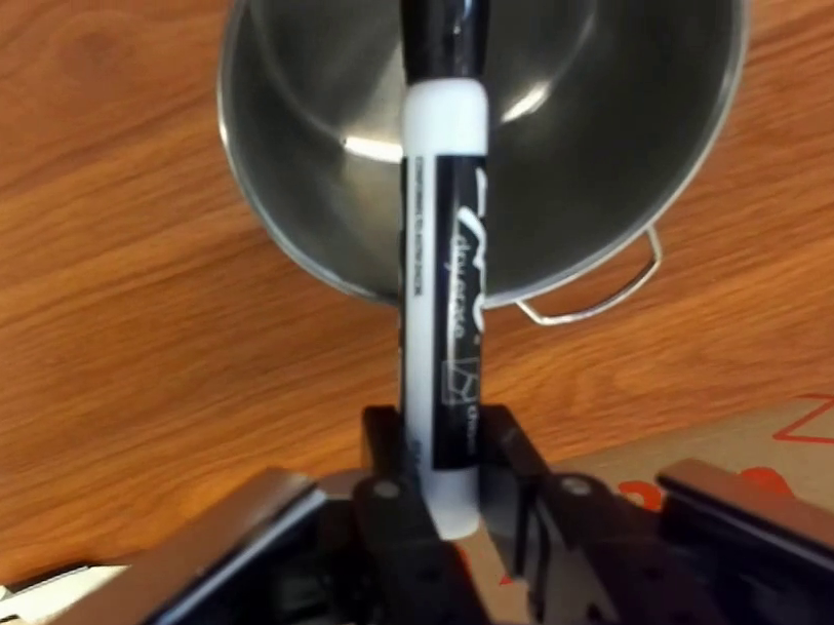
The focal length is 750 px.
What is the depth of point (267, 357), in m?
0.27
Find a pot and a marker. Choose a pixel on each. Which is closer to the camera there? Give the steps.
Pot: at (583, 173), depth: about 17.7 cm
Marker: at (443, 267), depth: about 14.9 cm
Compare the depths: 14.9 < 17.7
Answer: marker
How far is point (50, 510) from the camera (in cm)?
32.2
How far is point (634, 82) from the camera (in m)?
0.17
